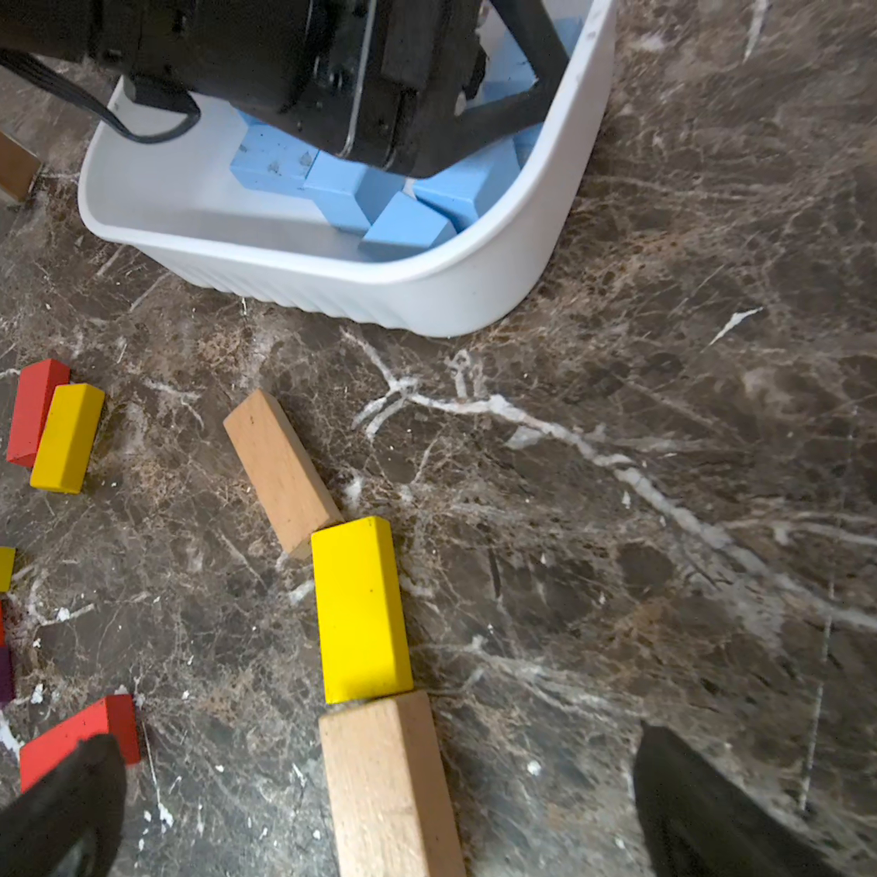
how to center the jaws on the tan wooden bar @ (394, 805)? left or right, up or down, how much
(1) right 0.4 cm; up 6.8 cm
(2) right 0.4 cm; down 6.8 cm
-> (2)
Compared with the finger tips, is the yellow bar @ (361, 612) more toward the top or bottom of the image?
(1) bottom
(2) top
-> (2)
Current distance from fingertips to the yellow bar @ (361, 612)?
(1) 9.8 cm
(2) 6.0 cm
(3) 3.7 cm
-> (1)
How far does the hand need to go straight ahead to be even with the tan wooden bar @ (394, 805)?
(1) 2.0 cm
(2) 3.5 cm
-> (2)
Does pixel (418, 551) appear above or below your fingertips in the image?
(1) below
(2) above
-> (2)
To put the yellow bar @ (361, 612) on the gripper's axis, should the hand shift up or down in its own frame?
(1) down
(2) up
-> (1)
